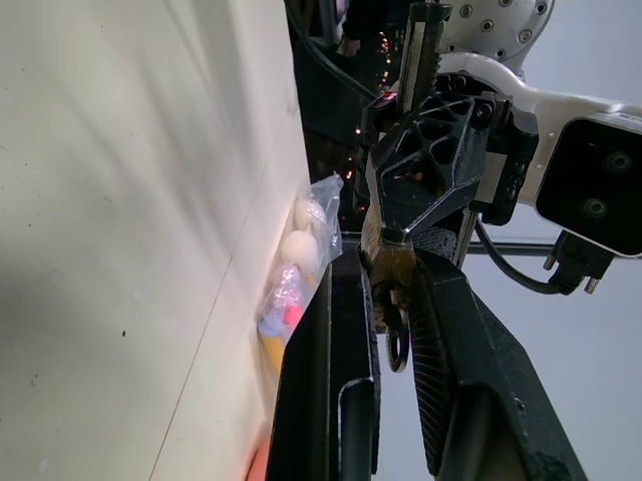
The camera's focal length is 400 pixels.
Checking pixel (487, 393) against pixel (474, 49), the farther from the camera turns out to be pixel (474, 49).
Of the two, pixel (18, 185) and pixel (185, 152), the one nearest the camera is pixel (18, 185).
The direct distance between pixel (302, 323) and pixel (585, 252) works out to 13.4 centimetres.
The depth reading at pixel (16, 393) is 13.6 centimetres.
